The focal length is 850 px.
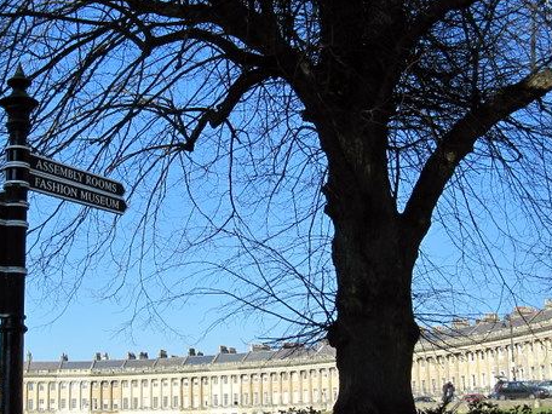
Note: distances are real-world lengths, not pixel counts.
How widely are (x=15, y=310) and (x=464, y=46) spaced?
6.42 meters

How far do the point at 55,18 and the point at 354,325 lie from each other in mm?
4592

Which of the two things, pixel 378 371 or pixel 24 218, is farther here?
pixel 378 371

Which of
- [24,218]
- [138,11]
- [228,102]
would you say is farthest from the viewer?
[228,102]

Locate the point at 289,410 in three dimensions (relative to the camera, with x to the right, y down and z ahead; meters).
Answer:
(0.22, 3.19, 13.26)

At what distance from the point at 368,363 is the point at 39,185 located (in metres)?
5.53

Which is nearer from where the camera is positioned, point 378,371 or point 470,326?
point 378,371

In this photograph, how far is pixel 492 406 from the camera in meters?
12.2

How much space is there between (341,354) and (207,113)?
3.40 metres

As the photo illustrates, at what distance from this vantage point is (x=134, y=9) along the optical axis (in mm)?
8671

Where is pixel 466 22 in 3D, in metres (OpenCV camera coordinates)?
(2.05, -1.99, 9.49)

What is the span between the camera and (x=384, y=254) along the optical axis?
9.58m

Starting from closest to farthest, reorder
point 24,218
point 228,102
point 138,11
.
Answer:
1. point 24,218
2. point 138,11
3. point 228,102

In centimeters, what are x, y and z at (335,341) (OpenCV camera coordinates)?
(68, 154, 975)

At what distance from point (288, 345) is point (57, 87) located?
425 centimetres

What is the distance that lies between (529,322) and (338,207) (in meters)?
3.65

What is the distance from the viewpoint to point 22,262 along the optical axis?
4.41m

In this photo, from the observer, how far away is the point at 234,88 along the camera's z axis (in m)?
10.7

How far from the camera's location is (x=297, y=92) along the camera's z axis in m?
9.60

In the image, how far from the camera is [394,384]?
935 cm

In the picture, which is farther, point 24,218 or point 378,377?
point 378,377

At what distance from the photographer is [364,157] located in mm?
9752

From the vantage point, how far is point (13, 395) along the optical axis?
13.5 feet
